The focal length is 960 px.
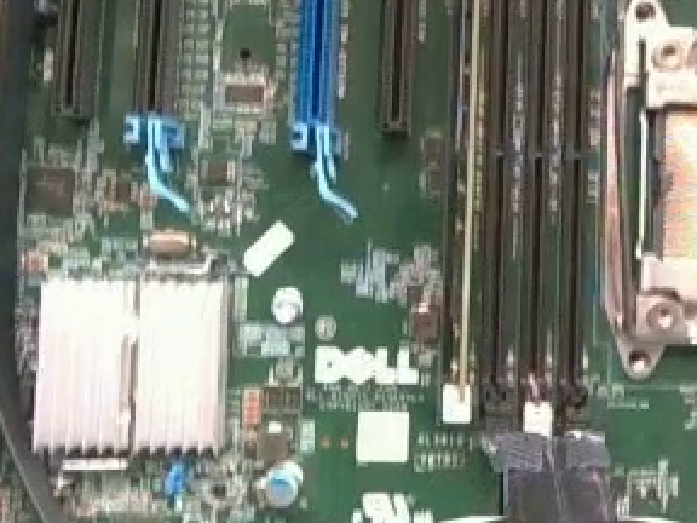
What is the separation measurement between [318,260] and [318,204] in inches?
0.57

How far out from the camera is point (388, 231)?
25.5cm

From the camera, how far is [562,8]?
24.8cm

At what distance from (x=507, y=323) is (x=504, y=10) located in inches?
3.28

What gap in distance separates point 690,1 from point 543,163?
0.205 feet

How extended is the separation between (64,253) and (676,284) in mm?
159

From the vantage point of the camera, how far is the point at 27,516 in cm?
26.2

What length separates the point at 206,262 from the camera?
25.4 centimetres

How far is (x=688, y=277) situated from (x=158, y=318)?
13.6 cm

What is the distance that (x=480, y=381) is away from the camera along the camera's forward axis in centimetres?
24.8

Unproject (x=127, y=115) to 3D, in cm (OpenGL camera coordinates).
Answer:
(-5.7, 3.9, -25.8)

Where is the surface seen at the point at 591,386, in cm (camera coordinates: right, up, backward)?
(6.5, -3.3, -25.2)

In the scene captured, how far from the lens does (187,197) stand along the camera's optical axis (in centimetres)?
25.8

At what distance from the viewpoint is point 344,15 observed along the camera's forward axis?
0.253m

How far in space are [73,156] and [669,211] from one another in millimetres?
157

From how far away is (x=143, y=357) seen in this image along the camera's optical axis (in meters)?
0.248

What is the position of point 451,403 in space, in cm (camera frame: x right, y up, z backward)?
(2.6, -3.4, -23.7)

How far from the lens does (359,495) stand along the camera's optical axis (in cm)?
25.7
